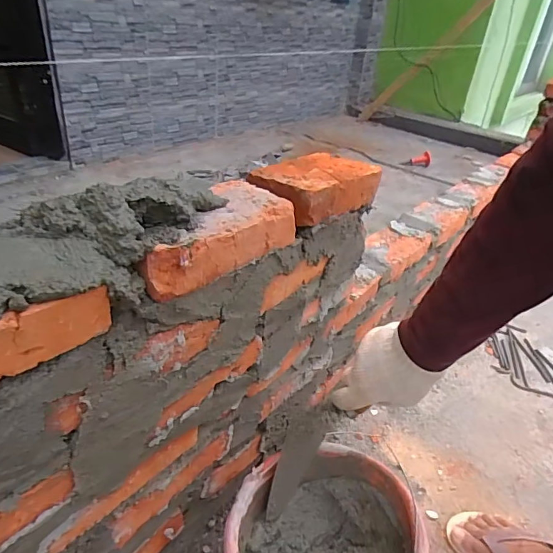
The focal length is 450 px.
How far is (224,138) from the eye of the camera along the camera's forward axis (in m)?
2.333

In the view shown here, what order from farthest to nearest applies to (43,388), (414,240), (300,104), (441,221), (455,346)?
1. (300,104)
2. (441,221)
3. (414,240)
4. (455,346)
5. (43,388)

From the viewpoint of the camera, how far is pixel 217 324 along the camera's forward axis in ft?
1.531

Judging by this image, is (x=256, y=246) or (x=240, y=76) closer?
(x=256, y=246)

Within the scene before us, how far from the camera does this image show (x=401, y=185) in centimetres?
215.9

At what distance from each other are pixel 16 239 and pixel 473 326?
39.5 cm

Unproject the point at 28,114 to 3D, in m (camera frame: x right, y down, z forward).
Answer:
(-0.907, -0.589, 1.691)

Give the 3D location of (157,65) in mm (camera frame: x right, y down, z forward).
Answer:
(-492, -870, 1920)

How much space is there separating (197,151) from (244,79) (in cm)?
49.9

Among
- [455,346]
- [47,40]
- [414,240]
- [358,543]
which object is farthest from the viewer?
[47,40]

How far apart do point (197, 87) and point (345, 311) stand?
1.721 metres

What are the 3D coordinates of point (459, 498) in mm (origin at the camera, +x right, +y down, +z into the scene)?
(314, 382, 756)

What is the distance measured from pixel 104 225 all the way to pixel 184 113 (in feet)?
6.338

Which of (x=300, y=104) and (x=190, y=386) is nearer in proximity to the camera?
(x=190, y=386)

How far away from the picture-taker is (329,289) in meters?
0.654

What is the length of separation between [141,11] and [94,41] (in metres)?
0.232

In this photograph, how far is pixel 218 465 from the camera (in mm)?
622

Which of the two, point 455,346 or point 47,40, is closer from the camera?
point 455,346

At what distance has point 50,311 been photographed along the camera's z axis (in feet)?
1.019

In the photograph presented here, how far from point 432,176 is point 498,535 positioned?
1913 millimetres

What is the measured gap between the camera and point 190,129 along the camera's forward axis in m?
2.174

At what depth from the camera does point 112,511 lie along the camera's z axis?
469mm

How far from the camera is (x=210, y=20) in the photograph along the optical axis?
2046mm
